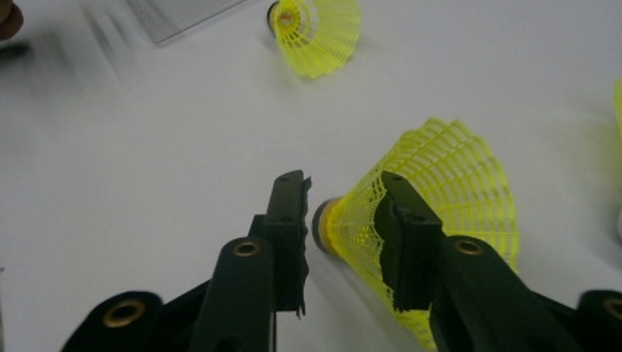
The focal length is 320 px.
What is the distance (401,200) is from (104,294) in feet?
0.519

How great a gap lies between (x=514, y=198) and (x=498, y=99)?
0.233 ft

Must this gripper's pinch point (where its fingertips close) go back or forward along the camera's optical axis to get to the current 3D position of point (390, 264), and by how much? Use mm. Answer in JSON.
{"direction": "back", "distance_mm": 32}

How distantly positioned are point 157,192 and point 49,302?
7.5 centimetres

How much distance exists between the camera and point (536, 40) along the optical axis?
21.8 centimetres

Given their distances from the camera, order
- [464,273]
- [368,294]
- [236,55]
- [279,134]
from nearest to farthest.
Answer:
[464,273] → [368,294] → [279,134] → [236,55]

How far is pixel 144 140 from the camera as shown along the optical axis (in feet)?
0.722

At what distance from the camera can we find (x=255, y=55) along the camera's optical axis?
0.842 ft

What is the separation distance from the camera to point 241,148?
20.2 cm

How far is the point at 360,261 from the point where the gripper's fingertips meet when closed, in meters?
0.028

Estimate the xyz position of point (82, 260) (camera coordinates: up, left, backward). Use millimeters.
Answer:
(-46, 124, -173)

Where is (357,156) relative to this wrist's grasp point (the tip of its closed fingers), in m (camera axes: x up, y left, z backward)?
(0.018, -0.018, -0.073)

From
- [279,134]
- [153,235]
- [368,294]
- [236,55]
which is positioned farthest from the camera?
[236,55]

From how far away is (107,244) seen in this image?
177mm

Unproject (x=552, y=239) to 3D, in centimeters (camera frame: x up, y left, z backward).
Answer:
(-2.9, -10.9, -14.3)

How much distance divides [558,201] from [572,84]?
0.088m

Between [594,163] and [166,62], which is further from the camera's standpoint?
[166,62]

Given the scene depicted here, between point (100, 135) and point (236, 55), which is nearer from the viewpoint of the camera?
point (100, 135)

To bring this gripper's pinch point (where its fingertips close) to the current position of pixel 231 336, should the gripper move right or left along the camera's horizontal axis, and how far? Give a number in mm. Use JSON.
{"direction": "left", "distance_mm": 21}

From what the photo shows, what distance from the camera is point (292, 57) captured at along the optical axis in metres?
0.227

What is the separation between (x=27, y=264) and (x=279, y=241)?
185 mm

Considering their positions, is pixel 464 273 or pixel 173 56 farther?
pixel 173 56

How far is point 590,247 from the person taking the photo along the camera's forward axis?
0.455 feet

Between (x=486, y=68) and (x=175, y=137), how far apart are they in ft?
0.701

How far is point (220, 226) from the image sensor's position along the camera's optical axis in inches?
6.79

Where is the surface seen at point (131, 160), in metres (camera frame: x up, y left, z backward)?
(0.010, 0.119, -0.210)

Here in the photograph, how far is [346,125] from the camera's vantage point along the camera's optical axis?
0.200 metres
